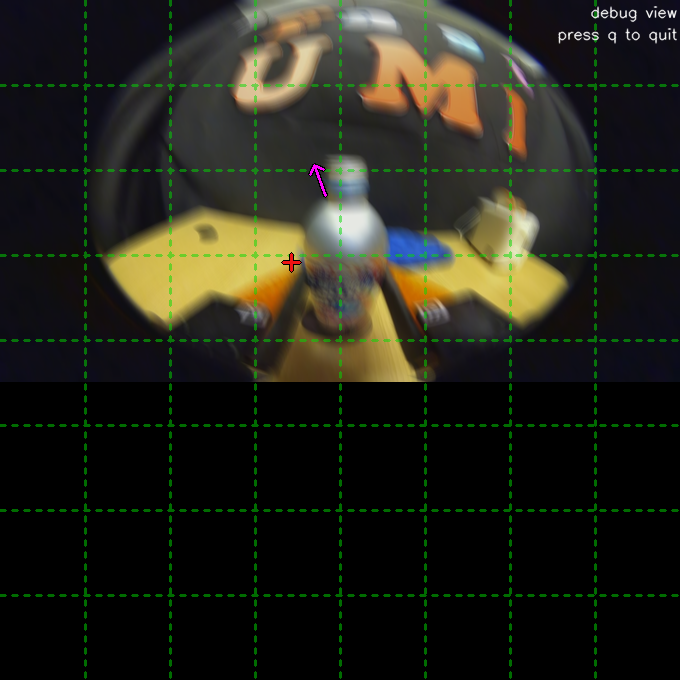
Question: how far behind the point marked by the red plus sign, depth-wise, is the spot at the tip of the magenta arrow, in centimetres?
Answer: 9.7 cm.

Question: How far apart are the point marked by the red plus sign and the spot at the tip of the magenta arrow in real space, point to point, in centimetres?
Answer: 24.7 cm.

